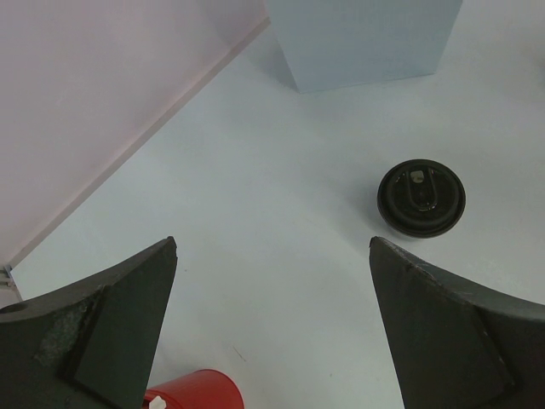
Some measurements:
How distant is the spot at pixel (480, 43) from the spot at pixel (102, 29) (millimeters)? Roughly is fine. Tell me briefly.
Just about 553 millimeters.
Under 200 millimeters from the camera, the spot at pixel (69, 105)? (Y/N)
N
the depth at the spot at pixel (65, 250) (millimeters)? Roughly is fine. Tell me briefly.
Somewhere near 571 millimeters.
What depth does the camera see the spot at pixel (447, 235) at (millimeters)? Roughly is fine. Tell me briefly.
Roughly 432 millimeters.
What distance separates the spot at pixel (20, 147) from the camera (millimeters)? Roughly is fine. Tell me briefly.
I'd estimate 485 millimeters.
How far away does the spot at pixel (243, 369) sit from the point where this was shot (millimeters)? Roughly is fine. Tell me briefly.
It's roughly 444 millimeters from the lens.
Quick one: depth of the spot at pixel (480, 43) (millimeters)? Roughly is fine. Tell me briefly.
It's about 500 millimeters away.
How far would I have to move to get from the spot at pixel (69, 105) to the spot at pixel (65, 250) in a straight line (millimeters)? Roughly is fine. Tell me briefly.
Best guess: 247 millimeters.
